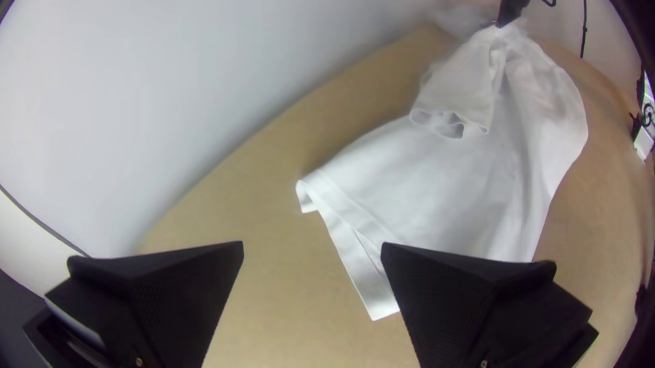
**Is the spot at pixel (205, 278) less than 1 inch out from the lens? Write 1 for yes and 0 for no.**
0

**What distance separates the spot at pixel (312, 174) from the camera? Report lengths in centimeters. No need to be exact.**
29

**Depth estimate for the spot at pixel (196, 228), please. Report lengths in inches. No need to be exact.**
15

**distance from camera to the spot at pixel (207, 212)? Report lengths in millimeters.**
388

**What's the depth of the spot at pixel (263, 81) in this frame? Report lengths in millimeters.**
572

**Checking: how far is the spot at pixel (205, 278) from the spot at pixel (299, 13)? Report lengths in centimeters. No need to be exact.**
65

